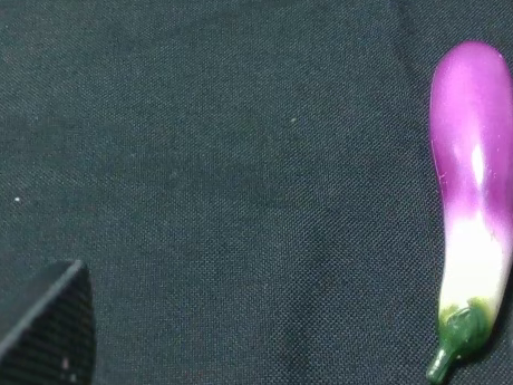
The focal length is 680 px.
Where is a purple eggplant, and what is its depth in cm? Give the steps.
Location: (476, 130)
Opposite edges: (474, 353), (477, 43)
Size in the image = sqrt((477 - 474)**2 + (353 - 43)**2) = 310 px
True size ~ 17.9 cm
Depth = focal length * true size / size in the image = 680 * 17.9 / 310 = 39.3 cm
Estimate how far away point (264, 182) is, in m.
0.399
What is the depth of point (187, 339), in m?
0.353
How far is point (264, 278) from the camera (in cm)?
36.8
